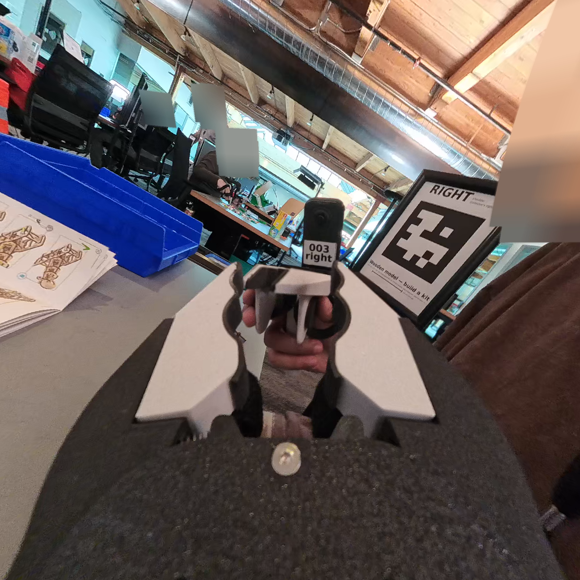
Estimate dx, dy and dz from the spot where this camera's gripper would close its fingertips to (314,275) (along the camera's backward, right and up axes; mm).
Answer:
(-26, 18, -4)

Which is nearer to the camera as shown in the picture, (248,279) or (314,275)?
(248,279)

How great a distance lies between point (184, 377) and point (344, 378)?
0.05 meters

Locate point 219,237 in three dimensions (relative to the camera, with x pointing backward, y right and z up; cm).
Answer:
(-187.9, -54.2, 40.2)

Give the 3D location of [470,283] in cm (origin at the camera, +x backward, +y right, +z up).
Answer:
(-418.9, 310.7, 11.2)

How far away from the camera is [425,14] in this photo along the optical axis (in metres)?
2.64

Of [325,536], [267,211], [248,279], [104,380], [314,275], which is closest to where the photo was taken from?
[325,536]

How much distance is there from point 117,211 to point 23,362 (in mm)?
262

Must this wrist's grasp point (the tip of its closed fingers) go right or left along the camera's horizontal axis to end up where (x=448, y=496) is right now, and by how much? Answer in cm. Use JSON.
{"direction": "right", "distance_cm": 2.9}

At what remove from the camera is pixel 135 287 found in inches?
15.58

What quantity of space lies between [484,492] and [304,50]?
4241 mm

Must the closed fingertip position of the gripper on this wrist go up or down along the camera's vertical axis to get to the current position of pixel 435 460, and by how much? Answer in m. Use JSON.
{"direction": "down", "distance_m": 0.052}

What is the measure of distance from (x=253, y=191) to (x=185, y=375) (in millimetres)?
3140

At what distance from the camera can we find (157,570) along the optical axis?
0.04 m

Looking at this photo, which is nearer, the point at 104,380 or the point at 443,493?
the point at 443,493

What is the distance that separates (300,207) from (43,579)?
262.9cm

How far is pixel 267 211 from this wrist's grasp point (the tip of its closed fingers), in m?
2.93

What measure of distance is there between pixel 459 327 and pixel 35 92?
114.75 inches

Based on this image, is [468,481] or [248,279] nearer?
[468,481]

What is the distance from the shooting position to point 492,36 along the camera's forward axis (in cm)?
250.0

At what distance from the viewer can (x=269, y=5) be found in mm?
2898

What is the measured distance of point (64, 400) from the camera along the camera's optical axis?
0.20 m

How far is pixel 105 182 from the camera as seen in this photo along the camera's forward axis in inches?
21.83

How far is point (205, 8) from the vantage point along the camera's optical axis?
3383 mm

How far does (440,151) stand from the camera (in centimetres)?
332.3

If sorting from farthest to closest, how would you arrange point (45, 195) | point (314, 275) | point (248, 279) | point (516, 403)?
point (45, 195), point (516, 403), point (314, 275), point (248, 279)

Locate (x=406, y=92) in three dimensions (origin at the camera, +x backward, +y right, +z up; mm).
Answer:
(-3504, 1677, 2843)
